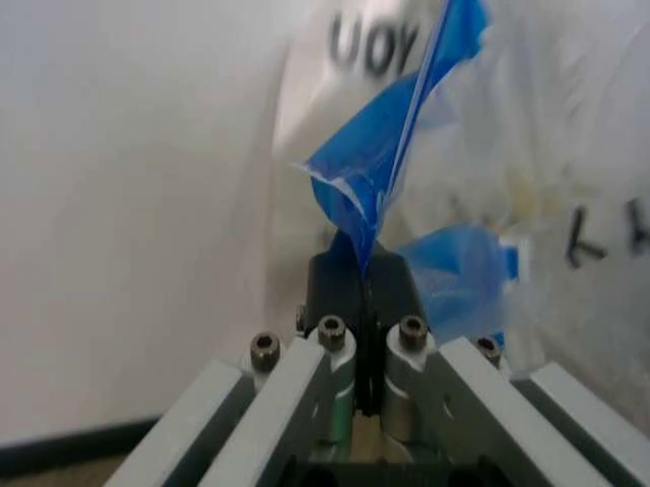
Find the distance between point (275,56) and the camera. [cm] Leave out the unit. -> 30.2
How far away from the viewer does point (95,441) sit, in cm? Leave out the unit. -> 46.0
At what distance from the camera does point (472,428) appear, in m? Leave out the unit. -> 0.069
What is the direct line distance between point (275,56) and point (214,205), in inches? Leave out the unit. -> 5.2
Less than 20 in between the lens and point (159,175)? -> Yes.
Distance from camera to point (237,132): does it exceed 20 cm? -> Yes.
